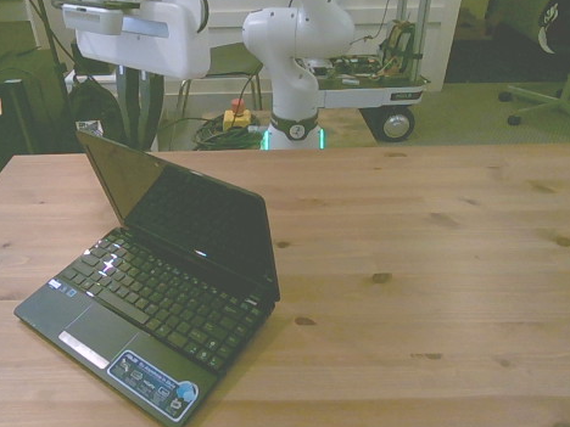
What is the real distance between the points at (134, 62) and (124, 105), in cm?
6.3
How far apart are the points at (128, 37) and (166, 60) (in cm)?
6.5
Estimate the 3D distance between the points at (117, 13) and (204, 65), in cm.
12.5
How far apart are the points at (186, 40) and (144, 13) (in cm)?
6.6
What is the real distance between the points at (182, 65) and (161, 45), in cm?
3.5
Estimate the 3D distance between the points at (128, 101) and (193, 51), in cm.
13.4
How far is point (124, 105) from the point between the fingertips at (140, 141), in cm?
4.9
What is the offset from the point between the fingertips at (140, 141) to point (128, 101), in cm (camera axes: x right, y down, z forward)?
-1.2, -4.7, -1.7
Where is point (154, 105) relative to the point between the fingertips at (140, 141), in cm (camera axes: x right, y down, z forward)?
2.3, -3.9, -4.0
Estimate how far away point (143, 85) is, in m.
0.54
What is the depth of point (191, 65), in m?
0.48
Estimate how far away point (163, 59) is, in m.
0.49
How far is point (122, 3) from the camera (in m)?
0.50
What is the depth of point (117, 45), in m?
0.54
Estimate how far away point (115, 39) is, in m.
0.54
